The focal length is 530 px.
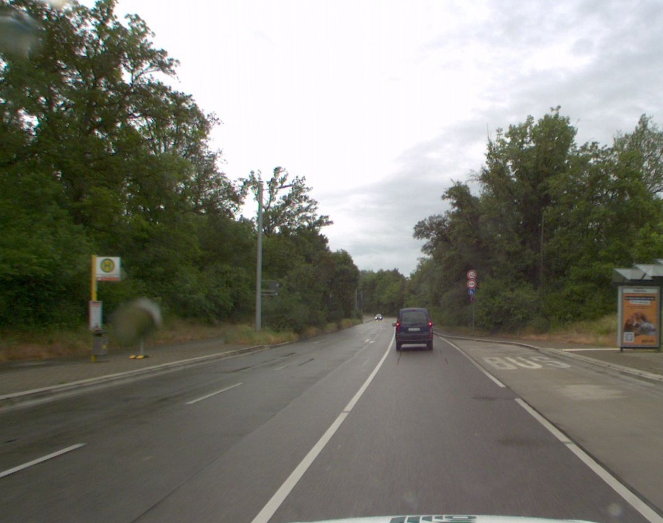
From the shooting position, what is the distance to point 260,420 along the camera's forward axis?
25.8ft

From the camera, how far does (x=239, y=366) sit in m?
16.8

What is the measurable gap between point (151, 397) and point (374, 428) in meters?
5.51

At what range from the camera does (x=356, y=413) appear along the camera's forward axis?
813 cm

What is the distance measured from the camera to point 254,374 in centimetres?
1435

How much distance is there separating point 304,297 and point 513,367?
2865cm

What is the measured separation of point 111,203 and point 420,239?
2178 cm

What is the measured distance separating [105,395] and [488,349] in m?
14.6

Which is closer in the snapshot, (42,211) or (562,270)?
(42,211)

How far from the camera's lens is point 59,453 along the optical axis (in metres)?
6.56

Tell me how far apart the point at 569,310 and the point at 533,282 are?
788 cm

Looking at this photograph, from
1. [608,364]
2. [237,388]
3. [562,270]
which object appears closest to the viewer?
[237,388]

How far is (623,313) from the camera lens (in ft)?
53.5

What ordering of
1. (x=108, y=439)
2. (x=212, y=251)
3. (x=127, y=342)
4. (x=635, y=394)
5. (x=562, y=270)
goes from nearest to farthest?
(x=108, y=439), (x=635, y=394), (x=127, y=342), (x=562, y=270), (x=212, y=251)

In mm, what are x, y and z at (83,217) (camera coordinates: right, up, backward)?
(-13292, 2221, -32919)

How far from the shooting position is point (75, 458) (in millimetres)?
6189

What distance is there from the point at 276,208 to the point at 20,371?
60.0 meters

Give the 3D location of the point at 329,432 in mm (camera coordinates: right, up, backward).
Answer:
(14, -2199, -6879)

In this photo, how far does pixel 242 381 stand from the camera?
12979mm

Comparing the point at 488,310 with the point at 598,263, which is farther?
the point at 488,310

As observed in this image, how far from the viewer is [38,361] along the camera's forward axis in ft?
58.5

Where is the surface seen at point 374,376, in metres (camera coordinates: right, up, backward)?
(1.14, -2.81, -12.96)
